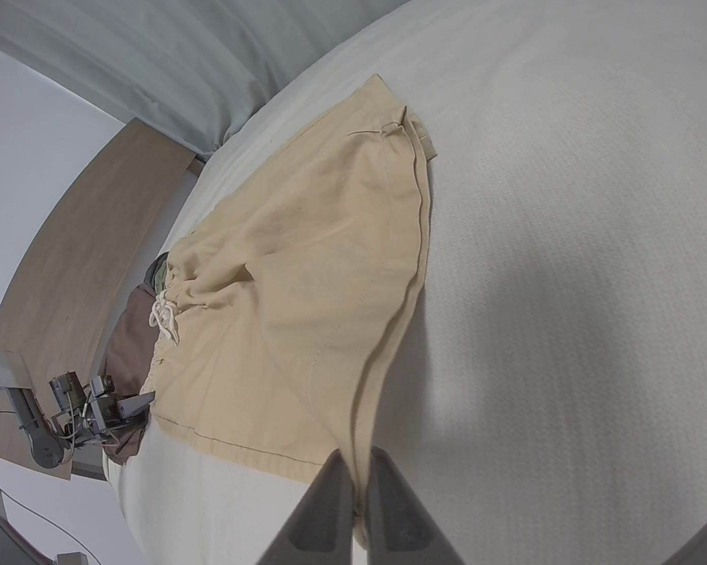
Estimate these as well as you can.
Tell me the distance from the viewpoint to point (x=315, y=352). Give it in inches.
Roughly 4.7in.

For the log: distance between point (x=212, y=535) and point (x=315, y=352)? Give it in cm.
Roughly 19.1cm.

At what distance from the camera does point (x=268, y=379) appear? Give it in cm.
Roughly 15.5cm.

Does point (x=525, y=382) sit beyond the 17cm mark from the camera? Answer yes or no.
No.

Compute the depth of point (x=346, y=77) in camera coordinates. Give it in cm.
Roughly 41.4cm.

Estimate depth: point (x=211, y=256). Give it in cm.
Roughly 26.4cm.

